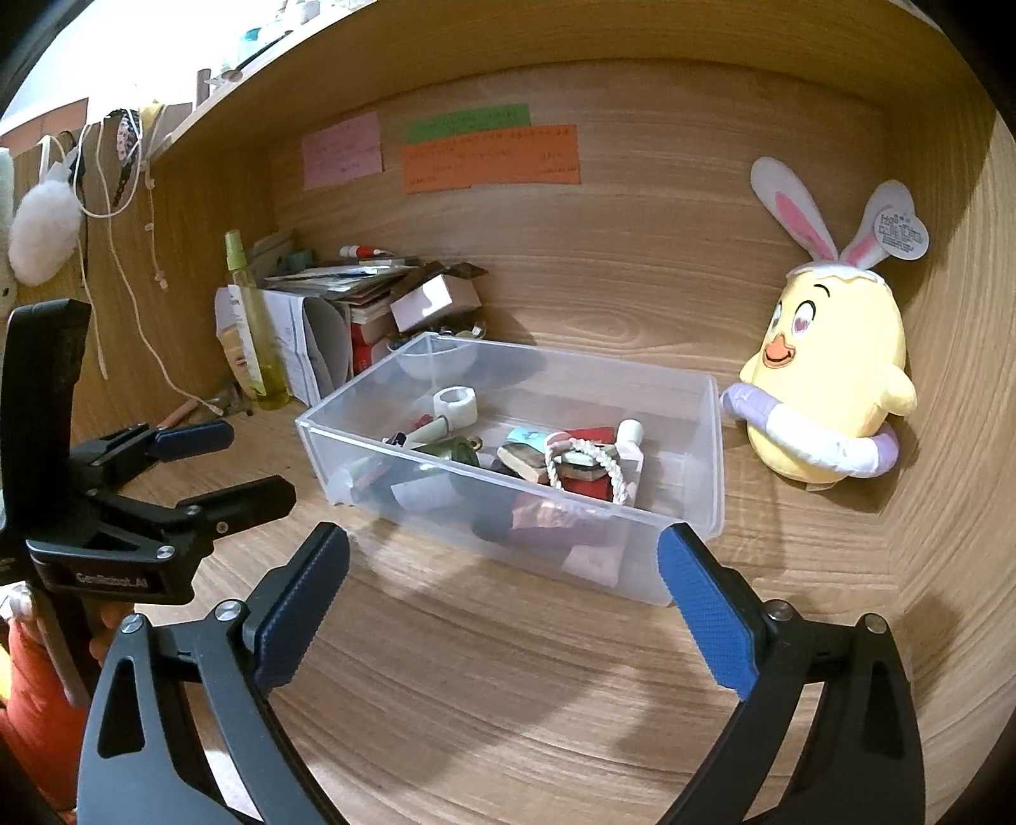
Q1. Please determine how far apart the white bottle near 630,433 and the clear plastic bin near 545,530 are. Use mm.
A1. 139

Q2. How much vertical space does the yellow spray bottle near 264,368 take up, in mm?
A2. 162

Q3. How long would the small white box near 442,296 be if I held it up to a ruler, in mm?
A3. 93

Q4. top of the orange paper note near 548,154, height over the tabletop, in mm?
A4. 265

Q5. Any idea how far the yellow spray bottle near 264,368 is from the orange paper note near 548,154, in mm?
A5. 388

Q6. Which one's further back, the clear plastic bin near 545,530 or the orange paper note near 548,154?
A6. orange paper note

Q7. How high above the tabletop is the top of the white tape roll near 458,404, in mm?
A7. 30

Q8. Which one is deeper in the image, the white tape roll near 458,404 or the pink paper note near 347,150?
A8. pink paper note

